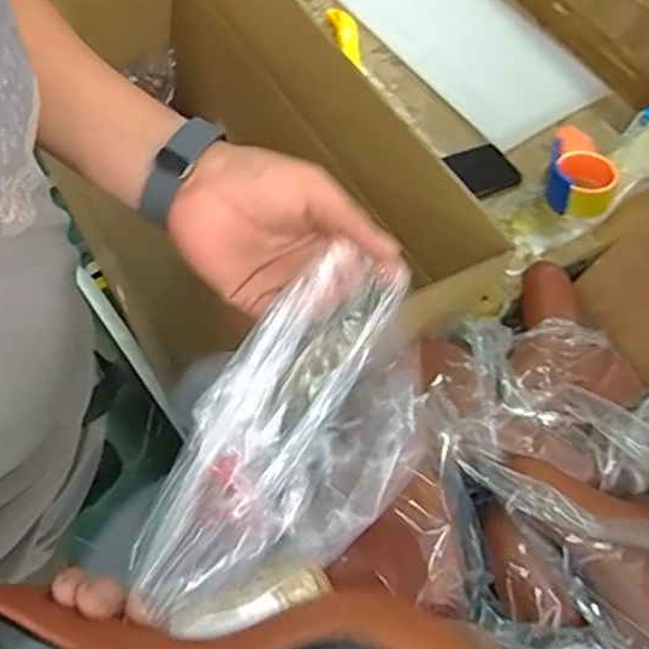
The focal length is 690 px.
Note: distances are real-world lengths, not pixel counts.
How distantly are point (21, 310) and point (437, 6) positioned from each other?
104.2 centimetres

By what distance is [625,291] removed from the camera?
2.817 ft

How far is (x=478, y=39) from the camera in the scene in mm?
1128

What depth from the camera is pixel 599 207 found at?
0.979 m

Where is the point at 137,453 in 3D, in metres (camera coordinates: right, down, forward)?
(-0.402, 0.271, 1.462)

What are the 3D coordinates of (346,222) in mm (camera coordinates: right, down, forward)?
(11, -60, 400)

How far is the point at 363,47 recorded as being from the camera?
107.7 centimetres

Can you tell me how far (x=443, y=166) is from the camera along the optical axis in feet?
2.727

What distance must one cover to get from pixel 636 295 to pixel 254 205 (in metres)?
0.603

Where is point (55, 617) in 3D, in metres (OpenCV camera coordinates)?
(-0.125, 0.134, 0.320)

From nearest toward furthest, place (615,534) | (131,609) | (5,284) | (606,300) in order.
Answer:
1. (5,284)
2. (131,609)
3. (615,534)
4. (606,300)

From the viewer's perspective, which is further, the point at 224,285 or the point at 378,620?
the point at 224,285

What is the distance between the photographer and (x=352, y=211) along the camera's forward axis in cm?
39.9

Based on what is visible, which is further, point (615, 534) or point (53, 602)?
point (615, 534)

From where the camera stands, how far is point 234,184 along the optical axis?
1.296 feet

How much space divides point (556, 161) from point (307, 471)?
2.397 feet

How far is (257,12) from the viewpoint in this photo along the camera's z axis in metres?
0.984

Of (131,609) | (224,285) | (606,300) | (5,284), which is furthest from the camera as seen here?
(606,300)

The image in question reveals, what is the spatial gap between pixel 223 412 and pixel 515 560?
1.479 feet

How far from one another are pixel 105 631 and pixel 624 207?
3.083ft

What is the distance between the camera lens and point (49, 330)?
0.357 m

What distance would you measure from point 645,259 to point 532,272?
0.418 feet
